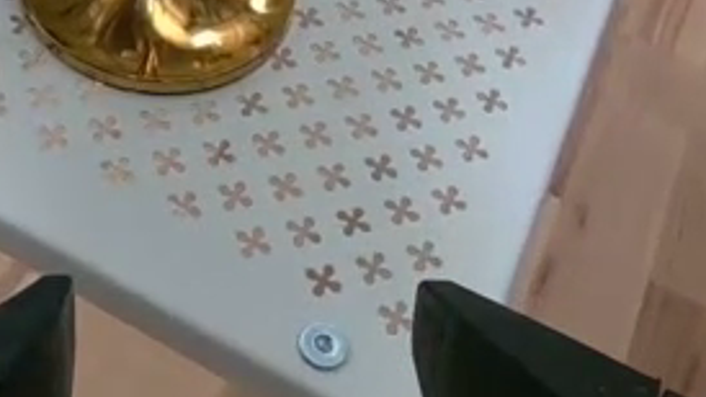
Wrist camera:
- At what distance from the camera does pixel (398,88) appear? Use inches. Roughly is fine. Tell me briefly.
- The depth is 8 in.
- Let me know the depth of pixel (447,109). Use inches. Roughly is fine. Tell me briefly.
- Maybe 8 in.
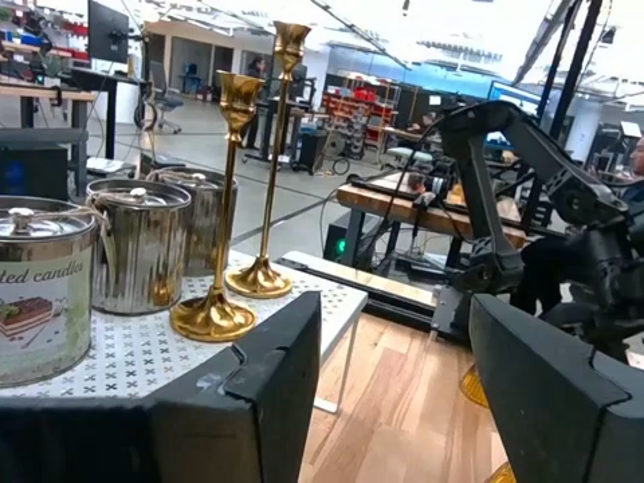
- At what distance from the camera does pixel (293,39) appear? Use inches. Roughly is fine. Tell me briefly.
- The depth is 14 in.
- Let me know the depth of pixel (263,158). Use inches. Roughly is fine. Tell me briefly.
- Maybe 251 in.
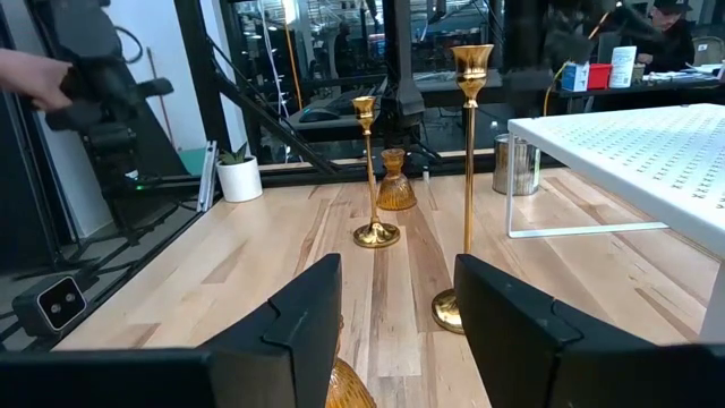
- At what distance from the camera does pixel (667,290) appear? Use inches. Roughly is fine. Tell me briefly.
- The depth is 15 in.
- Let me know the depth of pixel (187,307). Use inches. Roughly is fine. Tell me briefly.
- Maybe 16 in.
